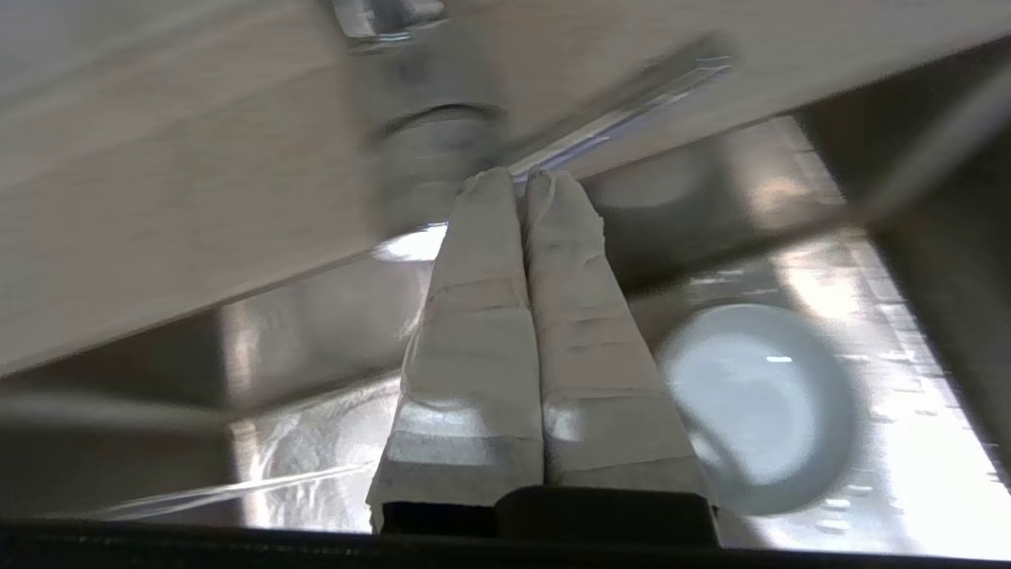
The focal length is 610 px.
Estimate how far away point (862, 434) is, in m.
0.356
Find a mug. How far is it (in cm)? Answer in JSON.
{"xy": [757, 407], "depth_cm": 38.3}
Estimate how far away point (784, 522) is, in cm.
36.2
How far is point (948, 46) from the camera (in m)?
0.229
